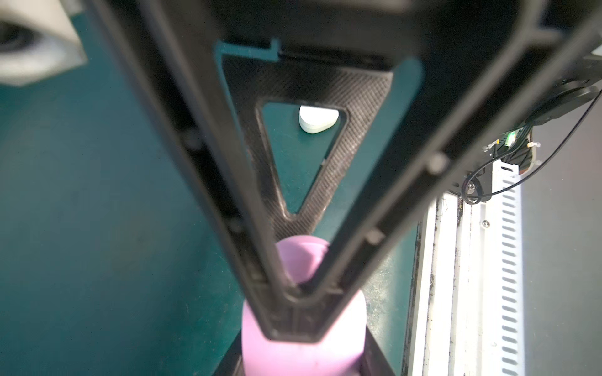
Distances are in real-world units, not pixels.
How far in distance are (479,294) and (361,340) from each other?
0.291 m

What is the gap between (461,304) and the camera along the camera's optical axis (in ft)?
0.859

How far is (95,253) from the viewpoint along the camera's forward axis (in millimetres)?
248

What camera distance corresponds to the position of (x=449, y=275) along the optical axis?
0.271 meters

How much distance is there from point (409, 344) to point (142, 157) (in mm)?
403

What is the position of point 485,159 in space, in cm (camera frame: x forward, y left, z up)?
(30.5, -27.3, 6.0)

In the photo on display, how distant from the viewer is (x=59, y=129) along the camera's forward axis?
0.286m

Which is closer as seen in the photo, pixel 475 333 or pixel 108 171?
pixel 475 333

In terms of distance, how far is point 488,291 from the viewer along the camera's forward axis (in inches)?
10.51

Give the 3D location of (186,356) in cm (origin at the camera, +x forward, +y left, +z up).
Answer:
(22.8, 12.0, -15.4)

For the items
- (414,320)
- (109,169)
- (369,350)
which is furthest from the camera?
(109,169)

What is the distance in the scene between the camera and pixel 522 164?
1.011 ft

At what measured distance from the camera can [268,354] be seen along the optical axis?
0.231ft

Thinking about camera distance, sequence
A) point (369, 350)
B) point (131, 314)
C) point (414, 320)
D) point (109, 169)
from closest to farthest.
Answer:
point (369, 350)
point (131, 314)
point (414, 320)
point (109, 169)

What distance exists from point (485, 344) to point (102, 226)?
482 mm

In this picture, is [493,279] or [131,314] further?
[493,279]

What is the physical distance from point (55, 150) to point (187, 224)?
0.204 meters

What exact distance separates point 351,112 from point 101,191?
1.079 ft

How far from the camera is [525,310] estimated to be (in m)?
0.264

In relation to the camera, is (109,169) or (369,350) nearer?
(369,350)

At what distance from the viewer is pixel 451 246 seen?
280mm

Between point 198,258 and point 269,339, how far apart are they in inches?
8.49

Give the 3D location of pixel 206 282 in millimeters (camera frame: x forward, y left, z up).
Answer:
(248, 107, -86)
